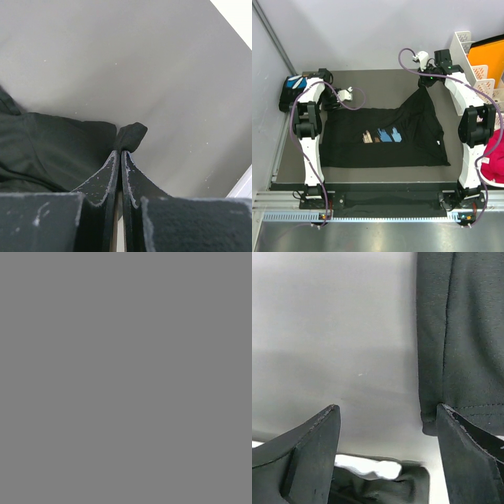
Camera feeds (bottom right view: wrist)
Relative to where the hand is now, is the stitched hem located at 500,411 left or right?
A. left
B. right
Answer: B
